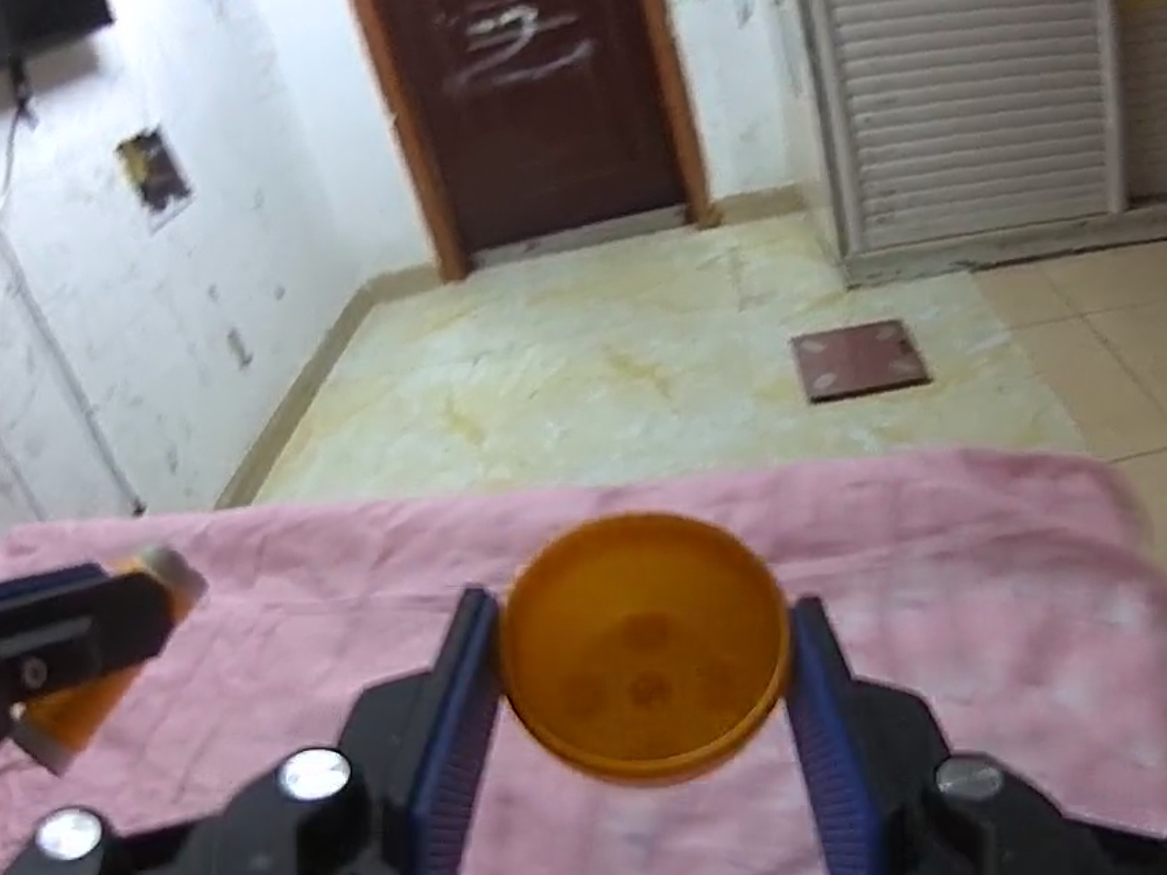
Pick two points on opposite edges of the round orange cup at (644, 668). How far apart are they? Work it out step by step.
Real size ≈ 3.9 cm
Edges: (644, 512), (644, 786)
Size in pixels = 786 - 512 = 274 px
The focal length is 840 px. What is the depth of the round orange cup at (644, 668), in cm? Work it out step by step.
Distance = focal length × real size / size in pixels = 840 × 3.9 / 274 = 12.0 cm
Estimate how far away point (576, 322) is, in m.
2.23
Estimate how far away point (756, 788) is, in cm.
20.1
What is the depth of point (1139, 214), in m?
1.87
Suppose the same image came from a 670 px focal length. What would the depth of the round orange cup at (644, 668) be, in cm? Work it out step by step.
Distance = focal length × real size / size in pixels = 670 × 3.9 / 274 = 9.5 cm
